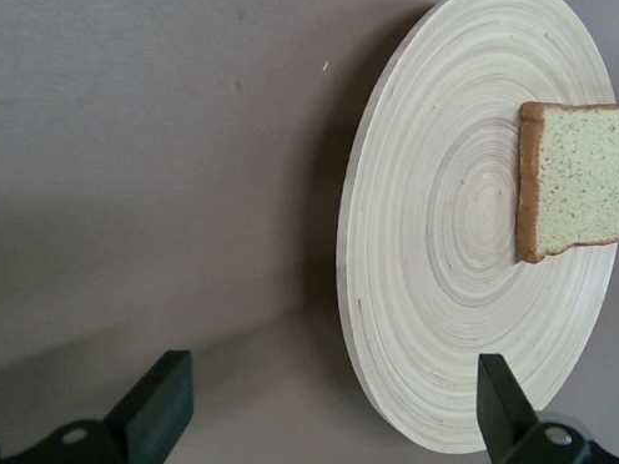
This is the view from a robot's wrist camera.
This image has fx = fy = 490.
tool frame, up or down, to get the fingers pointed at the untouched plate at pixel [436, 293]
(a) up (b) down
b
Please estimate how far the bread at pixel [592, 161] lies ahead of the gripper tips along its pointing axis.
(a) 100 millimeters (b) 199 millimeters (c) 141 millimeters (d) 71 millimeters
b
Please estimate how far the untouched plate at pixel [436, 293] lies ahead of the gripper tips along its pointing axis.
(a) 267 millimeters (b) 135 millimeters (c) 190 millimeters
b
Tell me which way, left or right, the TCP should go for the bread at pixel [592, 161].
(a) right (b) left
a
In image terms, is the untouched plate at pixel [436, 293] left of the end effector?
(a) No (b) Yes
a
